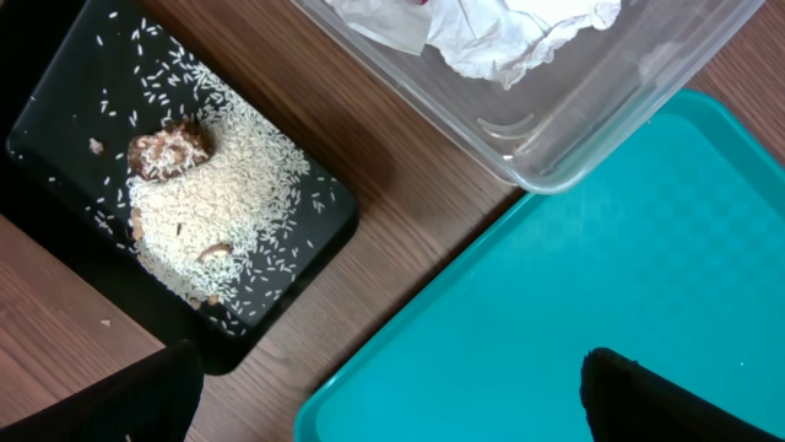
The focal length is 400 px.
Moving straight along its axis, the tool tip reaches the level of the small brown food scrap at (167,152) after 21 centimeters.
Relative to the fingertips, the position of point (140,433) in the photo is lower.
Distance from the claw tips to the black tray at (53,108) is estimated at 37 centimeters.
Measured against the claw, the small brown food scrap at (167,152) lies left.
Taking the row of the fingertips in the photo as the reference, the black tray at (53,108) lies above it.
